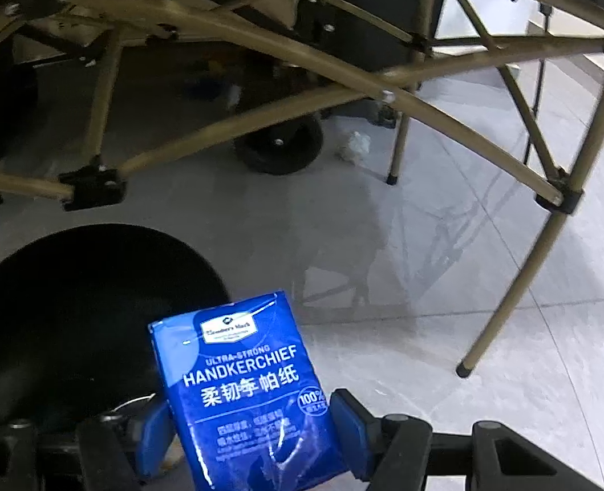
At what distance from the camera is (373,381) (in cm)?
52.4

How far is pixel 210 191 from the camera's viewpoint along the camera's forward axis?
0.767 metres

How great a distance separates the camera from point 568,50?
0.243 m

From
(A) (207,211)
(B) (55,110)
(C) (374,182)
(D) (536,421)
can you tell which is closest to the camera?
(D) (536,421)

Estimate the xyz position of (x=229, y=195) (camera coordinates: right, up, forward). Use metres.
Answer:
(-0.130, 0.093, 0.764)

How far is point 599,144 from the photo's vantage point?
28.7cm

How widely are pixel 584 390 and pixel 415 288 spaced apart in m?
0.330

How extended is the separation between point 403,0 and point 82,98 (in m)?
0.884

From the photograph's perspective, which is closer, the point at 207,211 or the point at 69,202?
the point at 69,202

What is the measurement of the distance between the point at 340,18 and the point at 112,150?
56.0 centimetres

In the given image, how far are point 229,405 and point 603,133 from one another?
0.350 metres

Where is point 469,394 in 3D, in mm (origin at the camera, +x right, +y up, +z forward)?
(231, -194, 518)

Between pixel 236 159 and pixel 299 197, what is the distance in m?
0.169

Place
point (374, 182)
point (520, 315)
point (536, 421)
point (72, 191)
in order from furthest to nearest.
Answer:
point (374, 182), point (520, 315), point (536, 421), point (72, 191)

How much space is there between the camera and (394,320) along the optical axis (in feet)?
1.957

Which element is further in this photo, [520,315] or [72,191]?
[520,315]

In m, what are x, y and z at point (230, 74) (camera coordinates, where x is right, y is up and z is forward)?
(-0.191, 0.489, 1.123)

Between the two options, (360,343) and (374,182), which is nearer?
(360,343)

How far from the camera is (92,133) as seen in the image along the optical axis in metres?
0.300

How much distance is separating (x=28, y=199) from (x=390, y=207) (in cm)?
71.7

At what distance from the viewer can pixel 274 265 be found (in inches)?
25.63

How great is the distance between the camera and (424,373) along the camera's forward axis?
0.537m

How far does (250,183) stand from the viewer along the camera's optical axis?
793mm
